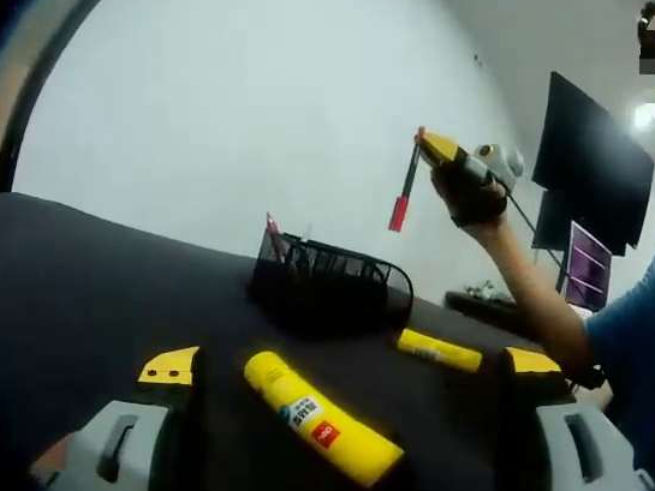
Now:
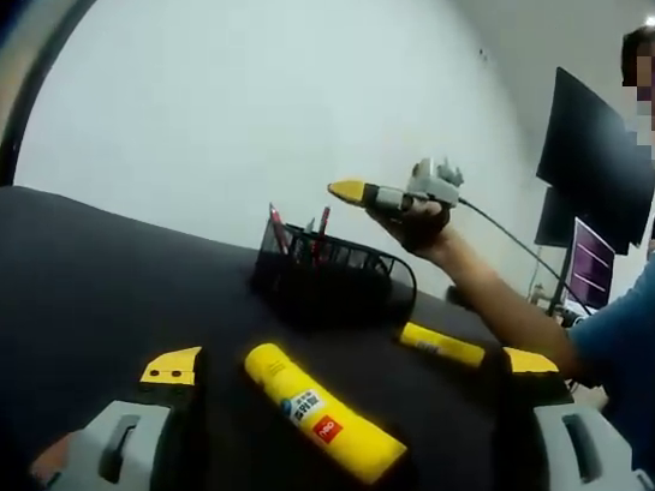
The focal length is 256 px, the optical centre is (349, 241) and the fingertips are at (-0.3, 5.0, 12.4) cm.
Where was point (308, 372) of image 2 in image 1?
[306, 379]
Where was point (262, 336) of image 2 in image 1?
[261, 342]
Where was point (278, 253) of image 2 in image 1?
[275, 262]
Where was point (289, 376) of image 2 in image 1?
[287, 383]
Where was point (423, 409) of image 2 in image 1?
[420, 415]
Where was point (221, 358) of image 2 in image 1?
[220, 359]
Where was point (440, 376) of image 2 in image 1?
[438, 380]
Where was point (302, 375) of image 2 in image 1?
[300, 381]
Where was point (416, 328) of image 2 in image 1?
[413, 334]
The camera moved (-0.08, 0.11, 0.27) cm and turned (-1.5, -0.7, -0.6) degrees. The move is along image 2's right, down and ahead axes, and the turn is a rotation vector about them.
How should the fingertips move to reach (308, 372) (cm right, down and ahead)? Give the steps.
In image 1: (306, 379)
Lens distortion: too large to triangulate
Depth by eye ~ 18.0 cm
Right of the camera ~ -3.2 cm
Down from the camera ~ 10.3 cm
Offset = (right, down, depth) - fingertips = (-3.2, 10.3, 18.0) - (-0.3, 5.0, 12.4) = (-2.9, 5.3, 5.6) cm
Between the fingers? no
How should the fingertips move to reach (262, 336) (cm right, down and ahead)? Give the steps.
In image 1: (261, 342)
Lens distortion: too large to triangulate
Depth by eye ~ 21.2 cm
Right of the camera ~ -7.9 cm
Down from the camera ~ 8.7 cm
Offset = (right, down, depth) - fingertips = (-7.9, 8.7, 21.2) - (-0.3, 5.0, 12.4) = (-7.6, 3.7, 8.8) cm
Between the fingers? no
